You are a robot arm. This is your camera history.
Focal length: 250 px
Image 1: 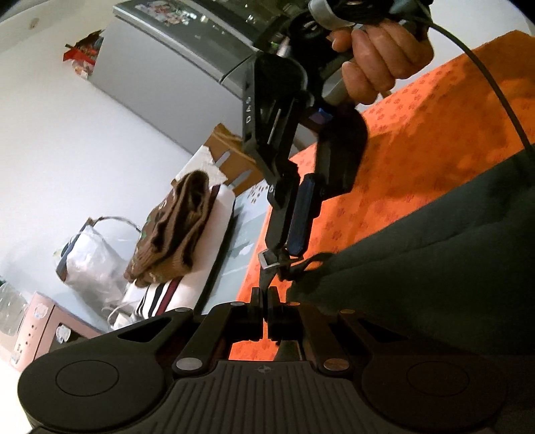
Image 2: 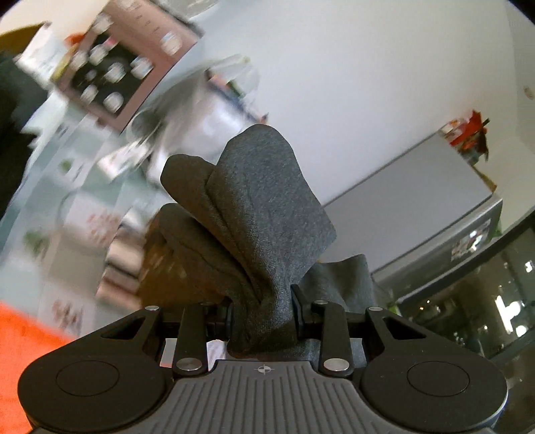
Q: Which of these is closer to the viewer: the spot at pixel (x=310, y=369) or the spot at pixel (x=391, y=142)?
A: the spot at pixel (x=310, y=369)
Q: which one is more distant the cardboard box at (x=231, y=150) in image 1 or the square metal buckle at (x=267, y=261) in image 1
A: the cardboard box
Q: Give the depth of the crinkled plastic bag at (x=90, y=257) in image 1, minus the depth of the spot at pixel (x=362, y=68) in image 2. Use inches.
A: -9.0 inches
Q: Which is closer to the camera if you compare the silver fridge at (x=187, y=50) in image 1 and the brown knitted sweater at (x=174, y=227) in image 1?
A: the brown knitted sweater
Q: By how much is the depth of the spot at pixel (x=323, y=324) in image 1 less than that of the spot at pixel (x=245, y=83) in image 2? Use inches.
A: 23.6 inches
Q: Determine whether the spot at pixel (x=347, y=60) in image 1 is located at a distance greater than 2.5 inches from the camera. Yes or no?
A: yes
